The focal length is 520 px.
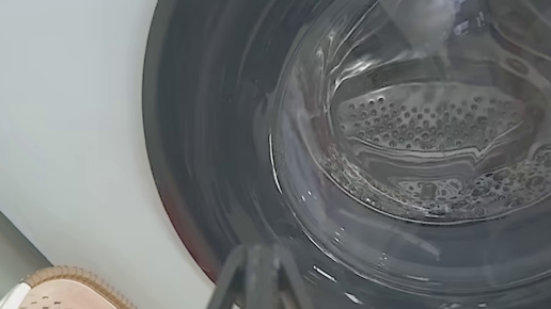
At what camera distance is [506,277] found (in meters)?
0.500

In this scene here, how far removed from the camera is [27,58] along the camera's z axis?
1.539ft

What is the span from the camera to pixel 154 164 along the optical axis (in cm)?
48.4

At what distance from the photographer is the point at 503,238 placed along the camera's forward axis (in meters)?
0.508

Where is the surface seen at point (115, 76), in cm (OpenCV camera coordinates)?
(-14.1, -6.8, 47.2)

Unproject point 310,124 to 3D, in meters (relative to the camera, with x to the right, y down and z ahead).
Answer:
(0.031, -0.025, 0.484)

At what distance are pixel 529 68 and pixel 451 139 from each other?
85mm

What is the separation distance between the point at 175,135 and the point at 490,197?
30.1 cm

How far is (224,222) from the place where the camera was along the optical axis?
1.593 ft

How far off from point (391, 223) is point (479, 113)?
13.3cm

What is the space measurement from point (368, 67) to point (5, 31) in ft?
1.026

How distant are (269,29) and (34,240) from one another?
34.9 cm

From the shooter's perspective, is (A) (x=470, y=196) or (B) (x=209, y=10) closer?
(B) (x=209, y=10)

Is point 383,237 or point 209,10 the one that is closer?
point 209,10

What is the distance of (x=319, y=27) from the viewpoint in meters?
0.432

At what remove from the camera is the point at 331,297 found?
51.1 centimetres

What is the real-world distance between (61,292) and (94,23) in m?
0.239

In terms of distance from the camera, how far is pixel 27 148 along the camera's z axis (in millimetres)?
509

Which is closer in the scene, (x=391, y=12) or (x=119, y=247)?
(x=391, y=12)

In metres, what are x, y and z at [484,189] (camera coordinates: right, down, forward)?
(0.198, 0.034, 0.503)

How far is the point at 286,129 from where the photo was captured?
0.477m
